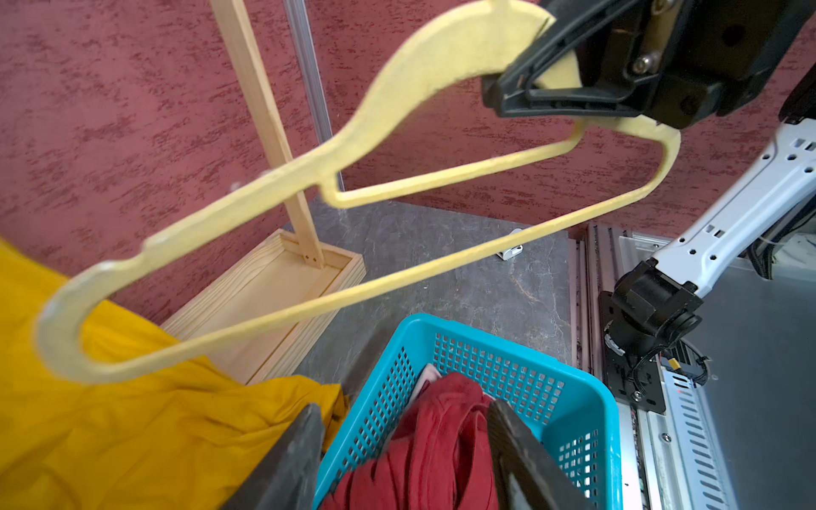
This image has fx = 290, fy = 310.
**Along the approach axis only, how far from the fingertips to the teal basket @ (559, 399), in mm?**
Approximately 180 mm.

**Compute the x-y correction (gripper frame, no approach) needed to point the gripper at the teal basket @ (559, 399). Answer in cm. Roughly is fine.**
Move the gripper 19 cm to the right and 23 cm down.

